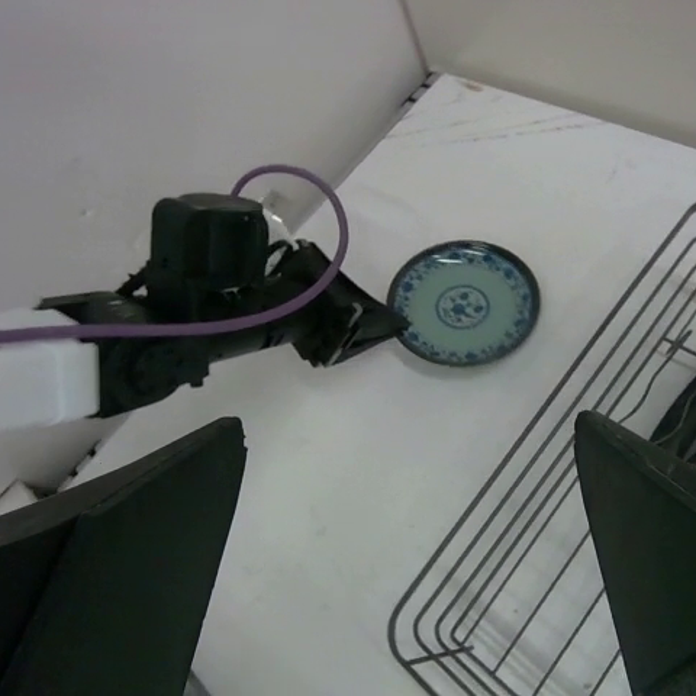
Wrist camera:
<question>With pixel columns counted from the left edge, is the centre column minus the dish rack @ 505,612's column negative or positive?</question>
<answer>negative</answer>
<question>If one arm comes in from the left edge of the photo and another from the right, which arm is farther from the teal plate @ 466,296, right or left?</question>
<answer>left</answer>
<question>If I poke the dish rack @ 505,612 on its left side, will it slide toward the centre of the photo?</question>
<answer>no</answer>
